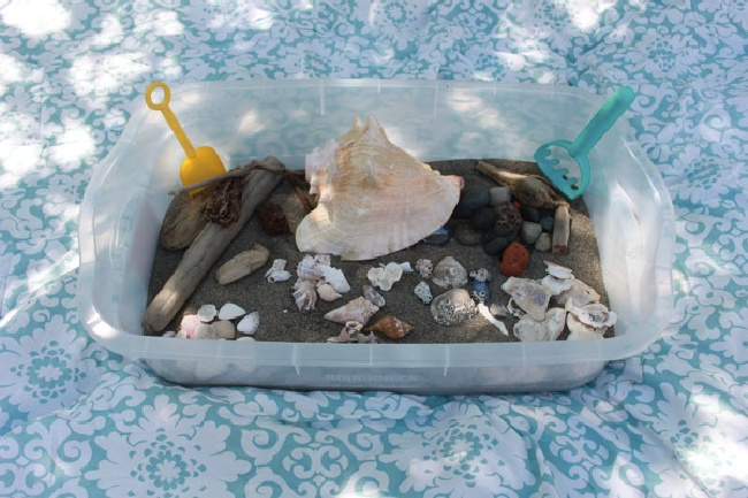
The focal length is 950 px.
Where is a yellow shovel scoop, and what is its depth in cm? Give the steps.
Position in the image: (195, 158)
Edge pixels: (150, 84), (207, 178)
Apparent size = sqrt((207 - 150)^2 + (178 - 84)^2) = 110 px
Actual size: about 15.9 cm
Distance = focal length * actual size / apparent size = 950 * 15.9 / 110 = 137.3 cm
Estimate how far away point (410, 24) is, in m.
1.628
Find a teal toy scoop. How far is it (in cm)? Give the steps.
Position in the image: (582, 146)
Edge pixels: (552, 183), (628, 87)
Apparent size = sqrt((628 - 552)^2 + (183 - 87)^2) = 122 px
Actual size: about 17.5 cm
Distance = focal length * actual size / apparent size = 950 * 17.5 / 122 = 136.3 cm
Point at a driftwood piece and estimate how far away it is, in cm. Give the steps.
Position in the image: (208, 250)
Edge pixels: (146, 330), (280, 162)
Apparent size = sqrt((280 - 146)^2 + (330 - 162)^2) = 215 px
Actual size: about 29.6 cm
Distance = focal length * actual size / apparent size = 950 * 29.6 / 215 = 130.8 cm
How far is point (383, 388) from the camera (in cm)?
122.0
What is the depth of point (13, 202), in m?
1.411
